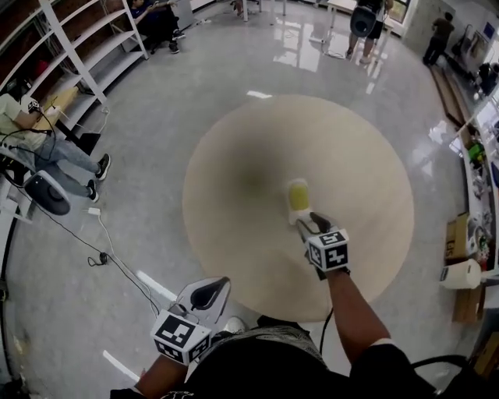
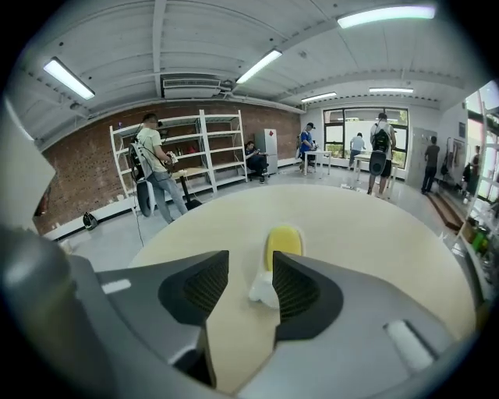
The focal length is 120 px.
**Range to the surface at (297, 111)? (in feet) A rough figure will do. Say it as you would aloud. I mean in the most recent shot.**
fifteen feet

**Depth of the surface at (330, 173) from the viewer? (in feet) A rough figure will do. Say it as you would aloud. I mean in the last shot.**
twelve feet

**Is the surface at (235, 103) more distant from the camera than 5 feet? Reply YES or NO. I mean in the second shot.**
YES

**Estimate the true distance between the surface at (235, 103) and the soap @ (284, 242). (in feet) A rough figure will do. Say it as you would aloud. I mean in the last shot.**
fourteen feet

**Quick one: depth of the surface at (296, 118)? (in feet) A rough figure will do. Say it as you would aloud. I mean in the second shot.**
sixteen feet

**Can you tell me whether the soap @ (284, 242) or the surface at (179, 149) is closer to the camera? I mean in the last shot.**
the soap @ (284, 242)

